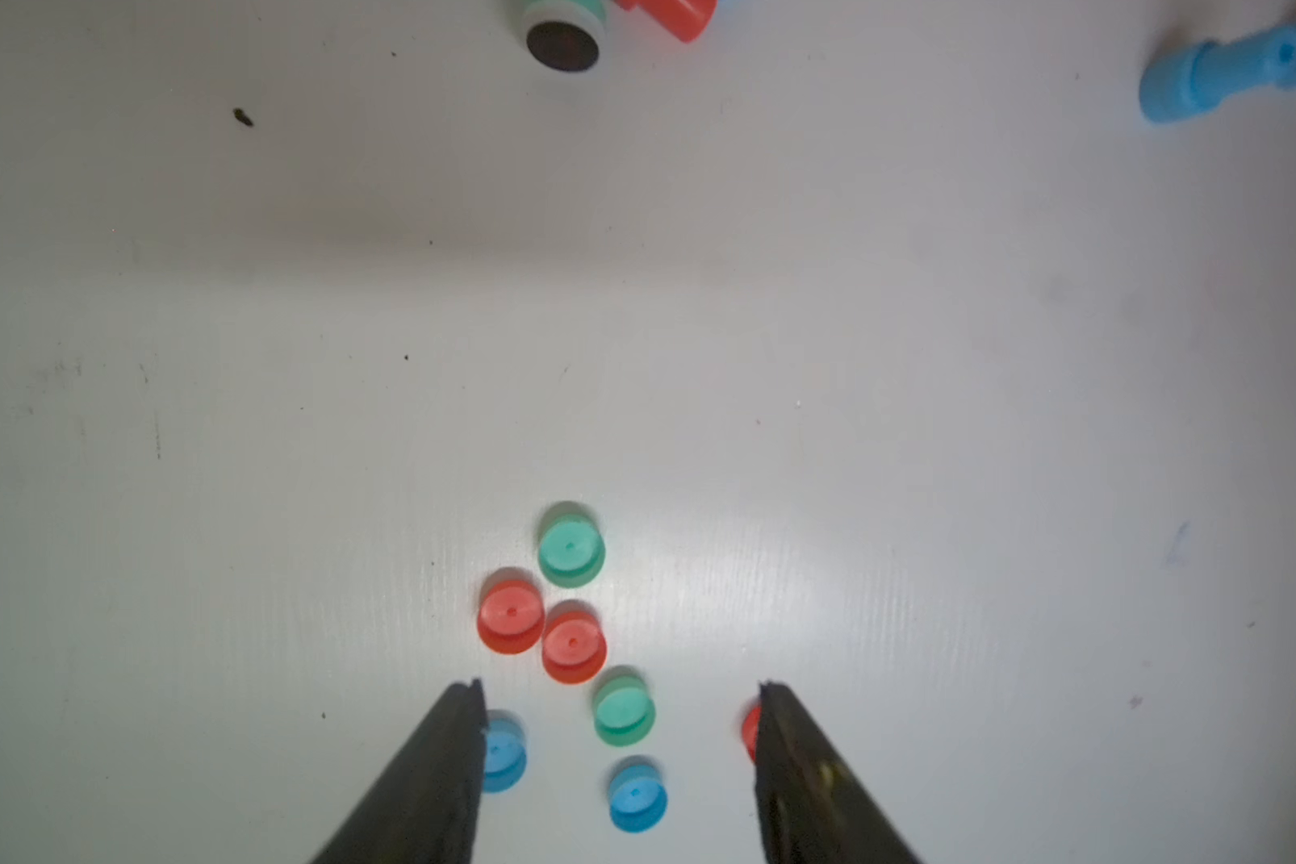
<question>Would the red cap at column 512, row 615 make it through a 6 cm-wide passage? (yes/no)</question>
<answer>Yes</answer>
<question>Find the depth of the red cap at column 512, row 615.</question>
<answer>21.4 cm</answer>
